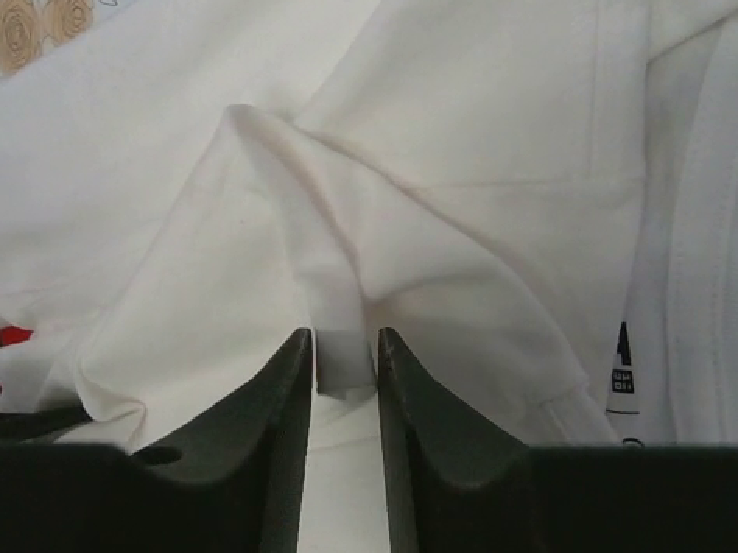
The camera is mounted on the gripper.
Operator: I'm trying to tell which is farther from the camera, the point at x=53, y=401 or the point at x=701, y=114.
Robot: the point at x=53, y=401
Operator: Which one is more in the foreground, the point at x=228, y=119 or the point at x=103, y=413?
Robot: the point at x=228, y=119
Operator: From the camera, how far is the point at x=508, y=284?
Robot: 5.3 inches
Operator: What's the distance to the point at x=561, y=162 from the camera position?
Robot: 5.4 inches
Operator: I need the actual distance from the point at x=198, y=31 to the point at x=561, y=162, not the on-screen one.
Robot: 4.6 inches
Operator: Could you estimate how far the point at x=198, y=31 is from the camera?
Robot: 7.2 inches
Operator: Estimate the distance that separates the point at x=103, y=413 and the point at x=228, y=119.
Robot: 4.8 inches
